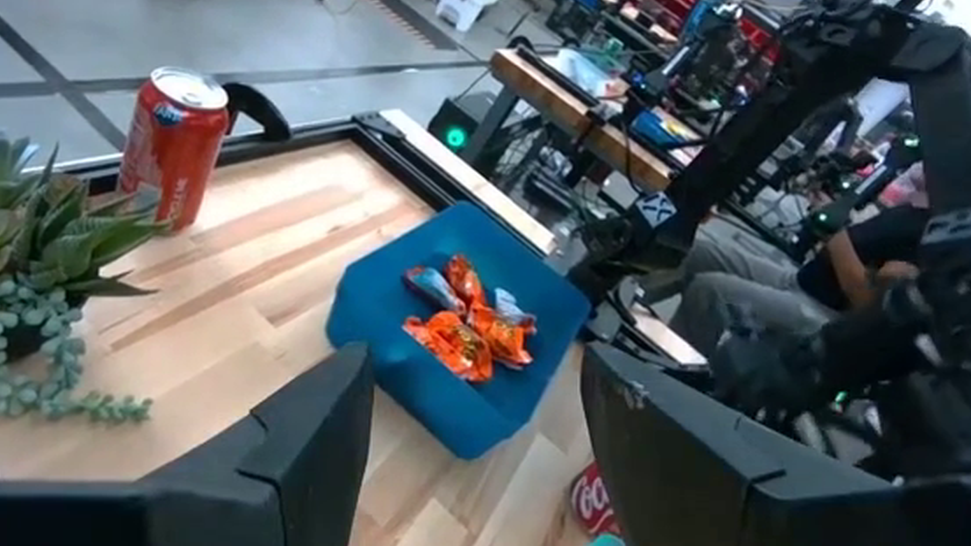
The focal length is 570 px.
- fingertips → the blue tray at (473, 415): 333 mm
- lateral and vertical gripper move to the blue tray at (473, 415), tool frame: right: 20 mm and down: 192 mm
